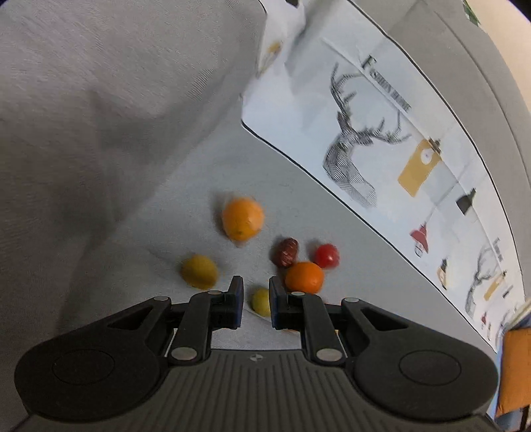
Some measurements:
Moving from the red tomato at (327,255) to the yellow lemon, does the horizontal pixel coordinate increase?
no
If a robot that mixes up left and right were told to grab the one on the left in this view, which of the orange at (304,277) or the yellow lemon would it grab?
the orange
